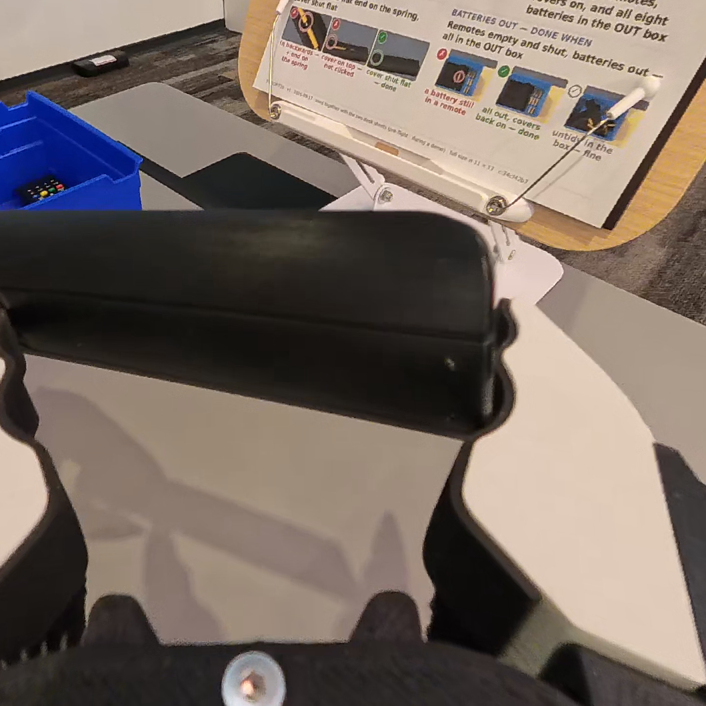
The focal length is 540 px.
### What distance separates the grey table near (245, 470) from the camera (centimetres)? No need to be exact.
35 centimetres

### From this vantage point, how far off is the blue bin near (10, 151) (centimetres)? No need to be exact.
50 centimetres

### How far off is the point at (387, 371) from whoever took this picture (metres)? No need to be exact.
0.10 metres

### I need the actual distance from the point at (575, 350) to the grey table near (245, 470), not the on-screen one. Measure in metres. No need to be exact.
0.28 metres

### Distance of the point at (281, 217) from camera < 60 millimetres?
No

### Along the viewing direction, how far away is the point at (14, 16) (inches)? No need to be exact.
89 inches

